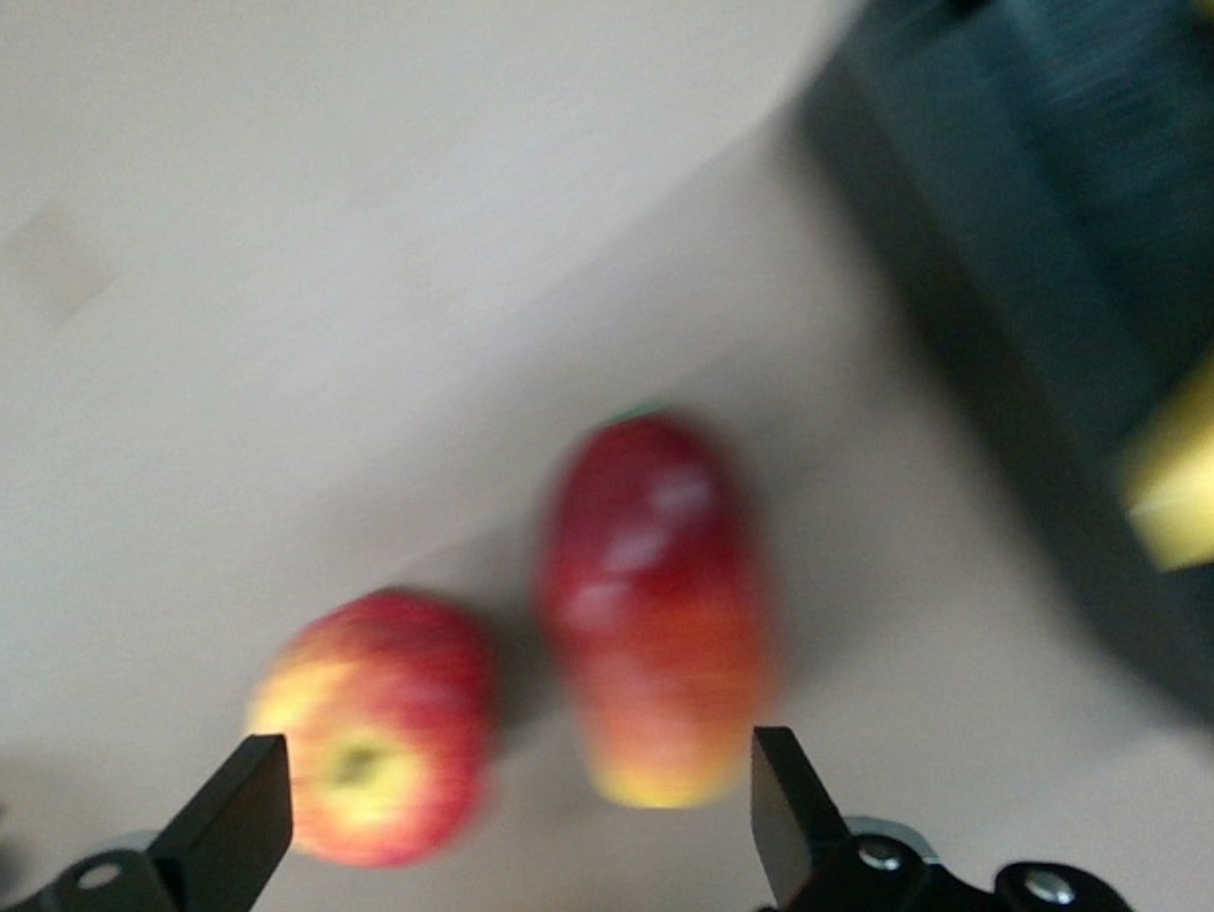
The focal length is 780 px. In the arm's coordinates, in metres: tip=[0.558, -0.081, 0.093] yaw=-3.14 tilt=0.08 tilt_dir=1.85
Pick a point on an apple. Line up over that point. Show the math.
Apple: pixel (378, 695)
Going straight down, the gripper lands at: (538, 587)
Gap right in the picture ≈ -0.044 m
Gap up in the picture ≈ -0.013 m
Picture right, in the arm's axes = (cos(yaw), sin(yaw)) = (cos(-3.14), sin(-3.14)) = (-1.000, -0.002)
Picture up, in the arm's axes = (-sin(yaw), cos(yaw)) = (0.002, -1.000)
Move = gap right · picture right + gap up · picture up = -0.044 · (-1.000, -0.002) + (-0.013) · (0.002, -1.000) = (0.044, 0.013) m
Target = tip + move = (0.558, -0.081) + (0.044, 0.013) = (0.602, -0.068) m
Length of the move = √(0.044² + 0.013²) = 0.046 m
Lined up before the move (within 0.02 m)? 0.046 ≥ 0.02, so no
